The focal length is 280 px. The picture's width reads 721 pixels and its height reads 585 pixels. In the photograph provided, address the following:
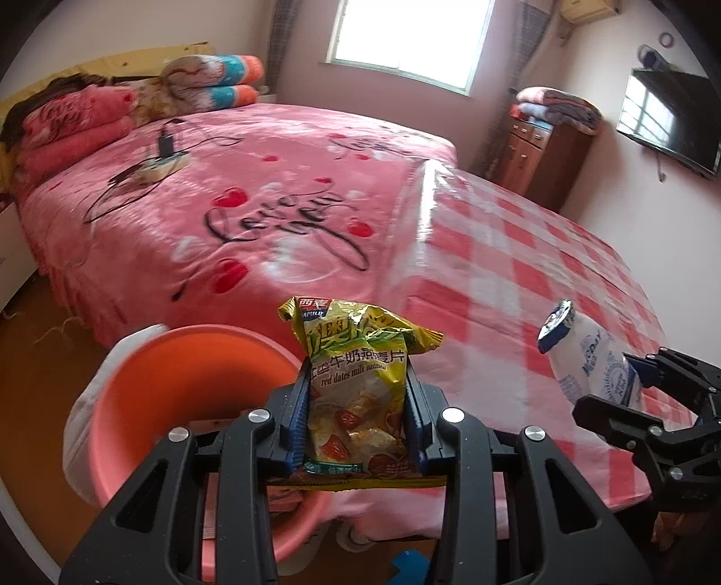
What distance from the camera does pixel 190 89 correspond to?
43.53 inches

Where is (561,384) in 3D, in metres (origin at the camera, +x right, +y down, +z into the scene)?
(0.104, 0.046, 0.106)

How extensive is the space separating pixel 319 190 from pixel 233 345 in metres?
0.410

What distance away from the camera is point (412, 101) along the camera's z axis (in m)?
2.109

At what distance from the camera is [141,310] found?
320 mm

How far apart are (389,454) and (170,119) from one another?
1745 mm

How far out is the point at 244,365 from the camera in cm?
25.5

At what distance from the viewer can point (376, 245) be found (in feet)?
1.418

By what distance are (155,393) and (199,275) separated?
161mm

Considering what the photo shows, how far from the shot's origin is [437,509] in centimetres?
10.6

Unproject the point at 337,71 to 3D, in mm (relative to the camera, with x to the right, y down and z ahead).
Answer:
(-189, -2178, 2052)

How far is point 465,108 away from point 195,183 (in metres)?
2.509

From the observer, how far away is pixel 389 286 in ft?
0.873

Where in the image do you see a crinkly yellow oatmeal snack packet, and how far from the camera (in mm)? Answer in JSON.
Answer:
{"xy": [355, 396], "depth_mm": 90}

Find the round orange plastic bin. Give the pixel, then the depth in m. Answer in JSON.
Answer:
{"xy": [180, 373], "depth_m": 0.231}

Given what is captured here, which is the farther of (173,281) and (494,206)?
(494,206)

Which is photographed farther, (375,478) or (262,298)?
(262,298)

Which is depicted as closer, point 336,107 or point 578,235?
point 578,235

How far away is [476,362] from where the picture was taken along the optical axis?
177 millimetres
